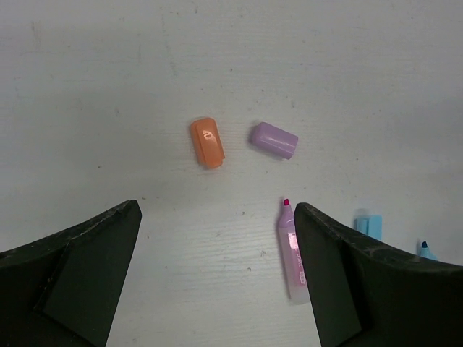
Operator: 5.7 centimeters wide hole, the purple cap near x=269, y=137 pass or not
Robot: yes
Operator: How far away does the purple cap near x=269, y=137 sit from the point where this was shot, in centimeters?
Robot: Somewhere near 26.2 centimeters.
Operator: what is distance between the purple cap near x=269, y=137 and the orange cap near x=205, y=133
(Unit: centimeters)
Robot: ~5.9 centimeters
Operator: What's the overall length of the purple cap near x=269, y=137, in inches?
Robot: 1.6 inches.
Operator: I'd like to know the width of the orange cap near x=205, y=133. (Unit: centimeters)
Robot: Close to 2.3 centimeters.
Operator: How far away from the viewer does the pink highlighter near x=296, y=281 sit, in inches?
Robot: It's 10.7 inches away.
